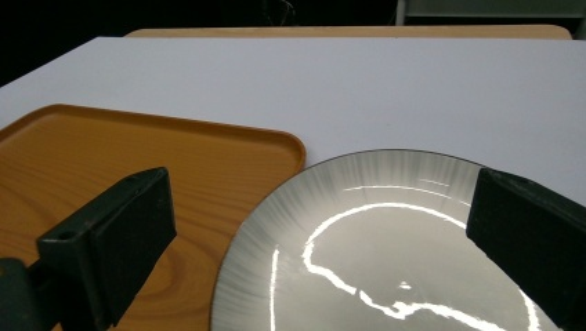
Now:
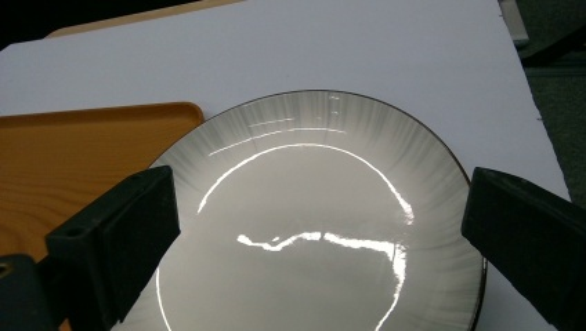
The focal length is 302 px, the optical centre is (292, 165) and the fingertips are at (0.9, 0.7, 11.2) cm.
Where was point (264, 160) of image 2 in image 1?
[375, 213]
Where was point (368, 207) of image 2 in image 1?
[502, 292]
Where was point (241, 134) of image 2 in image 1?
[352, 181]
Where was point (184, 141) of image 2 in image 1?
[298, 178]
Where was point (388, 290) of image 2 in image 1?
out of view
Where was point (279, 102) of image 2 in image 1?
[399, 158]
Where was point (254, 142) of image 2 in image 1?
[365, 192]
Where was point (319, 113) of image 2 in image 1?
[440, 178]
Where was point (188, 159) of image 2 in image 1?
[298, 196]
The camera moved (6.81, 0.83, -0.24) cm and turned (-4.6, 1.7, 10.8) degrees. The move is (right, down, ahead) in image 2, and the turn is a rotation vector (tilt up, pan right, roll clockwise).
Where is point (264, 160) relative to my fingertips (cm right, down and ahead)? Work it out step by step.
In image 1: (375, 213)
Lens distortion: small
Corrected for the turn = (375, 213) rotated by (4.6, -1.7, -10.8) degrees = (370, 173)
Parallax in x = 370 − 264 = 106 px
Pixels from centre = 370 − 292 = 78 px
Depth = (focal length × move right − pixels from centre × move ahead) ÷ parallax = (302 × 6.81 − 78 × (-0.24)) ÷ 106 = (2056.62 − (-18.72)) ÷ 106 = 2075.34 ÷ 106 = 19.6 cm
Right of the camera = (x − centre x) × depth ÷ focal length = (264 − 292) × 19.6 ÷ 302 = -1.8 cm
Down from the camera = (y − centre y) × depth ÷ focal length = (160 − 165) × 19.6 ÷ 302 = -0.3 cm
Offset = (right, down, depth) − fingertips = (-1.8, -0.3, 19.6) − (0.9, 0.7, 11.2) = (-2.7, -1.0, 8.4) cm
Would closing now pinch that exact spot? no
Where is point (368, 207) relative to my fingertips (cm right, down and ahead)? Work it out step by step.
In image 1: (502, 292)
Lens distortion: small
Corrected for the turn = (502, 292) rotated by (4.6, -1.7, -10.8) degrees = (501, 224)
Parallax in x = 501 − 368 = 133 px
Pixels from centre = 501 − 292 = 209 px
Depth = (focal length × move right − pixels from centre × move ahead) ÷ parallax = (302 × 6.81 − 209 × (-0.24)) ÷ 133 = (2056.62 − (-50.16)) ÷ 133 = 2106.78 ÷ 133 = 15.8 cm
Right of the camera = (x − centre x) × depth ÷ focal length = (368 − 292) × 15.8 ÷ 302 = 4.0 cm
Down from the camera = (y − centre y) × depth ÷ focal length = (207 − 165) × 15.8 ÷ 302 = 2.2 cm
Offset = (right, down, depth) − fingertips = (4.0, 2.2, 15.8) − (0.9, 0.7, 11.2) = (3.1, 1.5, 4.6) cm
Would closing now pinch that exact spot? no
